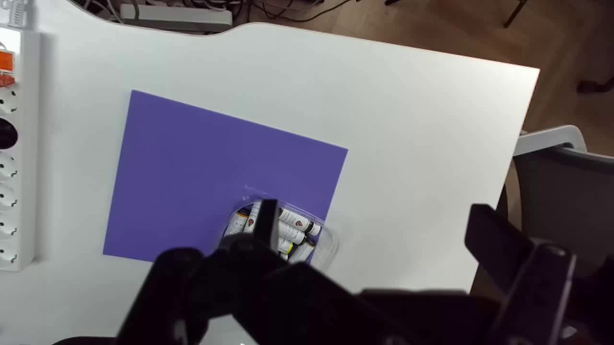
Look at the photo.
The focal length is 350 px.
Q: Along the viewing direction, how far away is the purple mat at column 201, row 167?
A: 527 mm
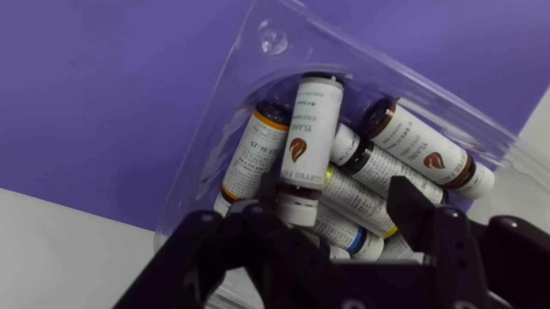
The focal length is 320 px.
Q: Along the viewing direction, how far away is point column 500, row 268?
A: 116 mm
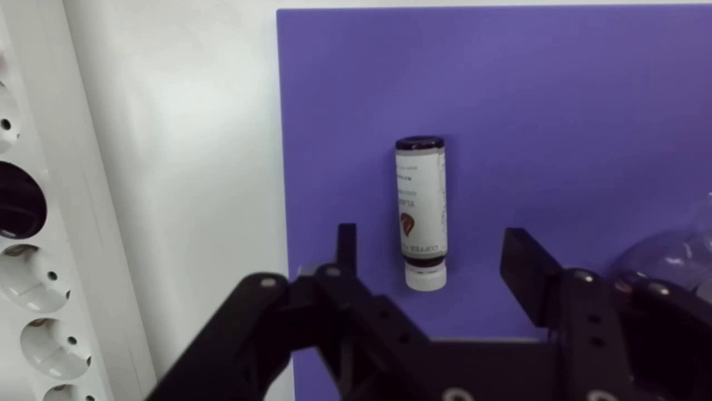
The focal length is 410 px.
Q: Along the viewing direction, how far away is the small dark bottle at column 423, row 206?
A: 205 mm
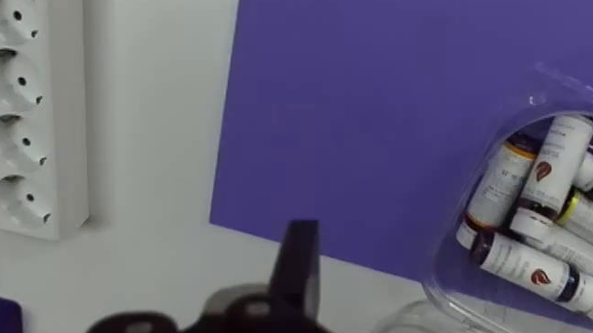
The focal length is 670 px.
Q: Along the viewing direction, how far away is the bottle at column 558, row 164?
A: 361 mm
